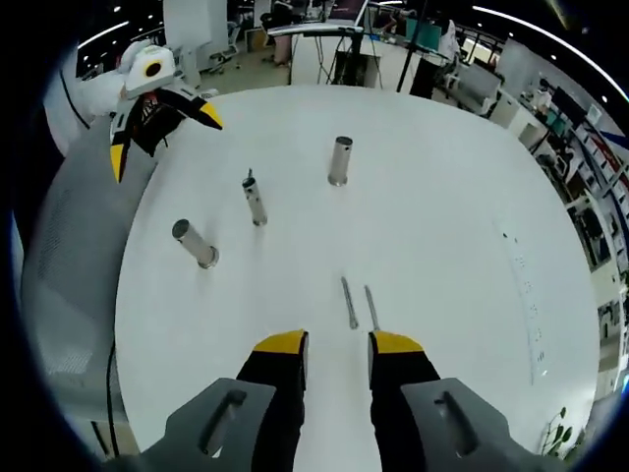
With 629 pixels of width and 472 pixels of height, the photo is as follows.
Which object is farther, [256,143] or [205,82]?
[205,82]

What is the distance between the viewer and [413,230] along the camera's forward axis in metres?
0.23

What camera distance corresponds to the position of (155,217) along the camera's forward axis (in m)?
0.21

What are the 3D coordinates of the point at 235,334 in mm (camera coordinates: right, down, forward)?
(-83, 85, 165)

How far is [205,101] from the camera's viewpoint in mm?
212

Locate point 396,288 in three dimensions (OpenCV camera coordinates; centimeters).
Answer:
(7.0, 4.7, 19.8)

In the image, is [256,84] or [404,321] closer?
[404,321]

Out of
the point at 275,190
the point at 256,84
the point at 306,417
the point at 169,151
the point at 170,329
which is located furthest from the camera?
the point at 256,84

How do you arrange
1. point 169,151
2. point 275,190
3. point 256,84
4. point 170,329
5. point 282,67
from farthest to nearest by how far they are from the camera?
point 282,67, point 256,84, point 169,151, point 275,190, point 170,329

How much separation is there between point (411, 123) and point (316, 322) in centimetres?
41.8

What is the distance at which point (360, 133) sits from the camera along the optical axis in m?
0.32

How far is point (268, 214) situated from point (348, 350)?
0.16 m

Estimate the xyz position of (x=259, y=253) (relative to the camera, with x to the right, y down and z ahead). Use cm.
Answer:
(-6.7, 1.2, 20.5)

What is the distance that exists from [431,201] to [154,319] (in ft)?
1.22

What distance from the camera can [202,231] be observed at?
0.692ft

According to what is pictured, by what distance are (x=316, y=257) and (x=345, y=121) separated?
27.2 centimetres

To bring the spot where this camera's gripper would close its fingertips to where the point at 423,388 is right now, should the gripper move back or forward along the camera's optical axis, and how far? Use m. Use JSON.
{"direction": "back", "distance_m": 0.072}

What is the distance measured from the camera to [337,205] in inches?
9.50

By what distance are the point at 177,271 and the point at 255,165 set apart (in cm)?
17.2

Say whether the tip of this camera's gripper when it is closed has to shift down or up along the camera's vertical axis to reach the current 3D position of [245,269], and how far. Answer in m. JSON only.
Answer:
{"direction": "up", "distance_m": 0.034}

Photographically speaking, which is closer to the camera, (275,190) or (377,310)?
(377,310)

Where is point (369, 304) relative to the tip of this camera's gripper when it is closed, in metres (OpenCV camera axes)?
(0.036, -0.003, 0.063)

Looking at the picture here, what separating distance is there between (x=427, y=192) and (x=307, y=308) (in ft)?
0.73

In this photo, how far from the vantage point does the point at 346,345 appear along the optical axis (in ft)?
0.56

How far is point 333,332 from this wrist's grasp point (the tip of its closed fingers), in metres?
0.05

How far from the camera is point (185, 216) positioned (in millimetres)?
219

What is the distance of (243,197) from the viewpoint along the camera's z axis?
237 mm
